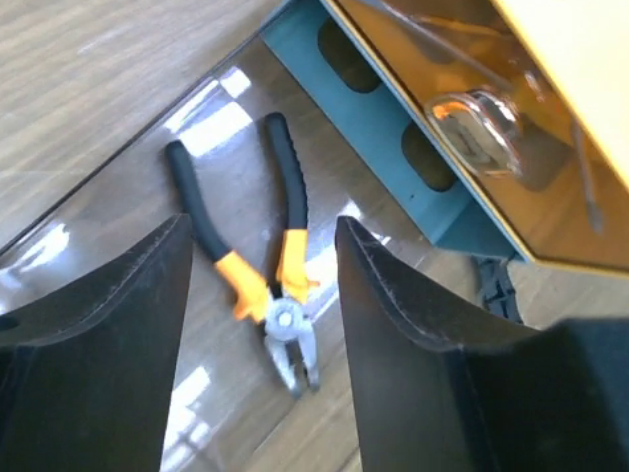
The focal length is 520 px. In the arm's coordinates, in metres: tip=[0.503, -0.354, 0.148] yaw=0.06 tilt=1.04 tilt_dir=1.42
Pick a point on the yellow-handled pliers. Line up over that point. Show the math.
Yellow-handled pliers: at (282, 317)
Going straight down, the gripper lands at: (190, 228)
Error right in the picture ≈ 0.045 m
Error up in the picture ≈ -0.045 m
Picture right, in the arm's axes = (cos(yaw), sin(yaw)) = (cos(0.06), sin(0.06)) = (0.998, 0.060)
Picture up, in the arm's axes = (-sin(yaw), cos(yaw)) = (-0.060, 0.998)
Move = error right × picture right + error up × picture up = 0.045 × (0.998, 0.060) + (-0.045) × (-0.060, 0.998) = (0.048, -0.042) m
Target = tip + move = (0.503, -0.354) + (0.048, -0.042) = (0.551, -0.396) m
Distance to move = √(0.048² + (-0.042)²) = 0.064 m
Lined up before the move (within 0.02 m)? 0.064 ≥ 0.02, so no
